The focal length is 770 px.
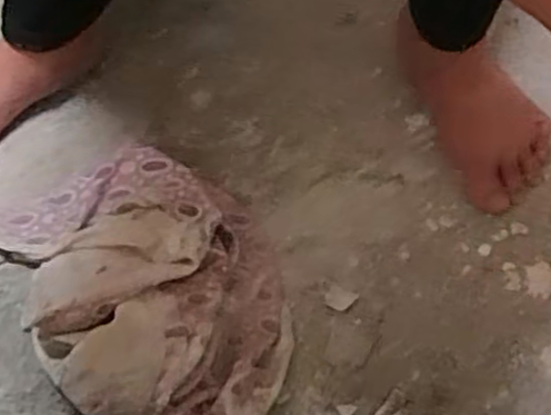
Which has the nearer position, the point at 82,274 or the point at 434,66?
the point at 82,274

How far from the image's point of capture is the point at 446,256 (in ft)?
2.15

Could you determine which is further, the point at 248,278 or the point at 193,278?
the point at 248,278

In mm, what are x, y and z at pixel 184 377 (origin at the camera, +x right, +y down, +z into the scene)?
(-63, 119, 537)

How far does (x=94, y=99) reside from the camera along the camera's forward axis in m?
0.72

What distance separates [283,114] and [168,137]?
11.0 cm

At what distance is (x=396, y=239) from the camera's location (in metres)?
0.67

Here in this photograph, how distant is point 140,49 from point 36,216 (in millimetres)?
206

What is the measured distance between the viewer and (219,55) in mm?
752

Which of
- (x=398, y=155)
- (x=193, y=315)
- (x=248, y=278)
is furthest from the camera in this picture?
(x=398, y=155)

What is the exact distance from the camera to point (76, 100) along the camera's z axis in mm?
716

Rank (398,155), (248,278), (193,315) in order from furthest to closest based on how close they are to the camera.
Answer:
(398,155) → (248,278) → (193,315)

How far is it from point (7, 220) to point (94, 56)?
0.19 m

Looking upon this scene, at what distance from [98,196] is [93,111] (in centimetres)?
11.8

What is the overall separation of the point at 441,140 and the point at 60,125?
351 mm

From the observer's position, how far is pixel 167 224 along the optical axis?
599 mm

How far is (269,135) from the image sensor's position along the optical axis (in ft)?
2.34

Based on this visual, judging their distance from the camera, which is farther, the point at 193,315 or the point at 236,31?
the point at 236,31

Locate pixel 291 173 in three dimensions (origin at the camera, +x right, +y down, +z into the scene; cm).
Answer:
(1.4, -3.1, 69.4)

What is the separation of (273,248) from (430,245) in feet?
0.44

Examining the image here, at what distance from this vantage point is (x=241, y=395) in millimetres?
562

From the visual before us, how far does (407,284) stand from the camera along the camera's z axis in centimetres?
64.4

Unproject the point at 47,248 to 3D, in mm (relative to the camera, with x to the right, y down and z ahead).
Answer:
(-184, 33, 615)
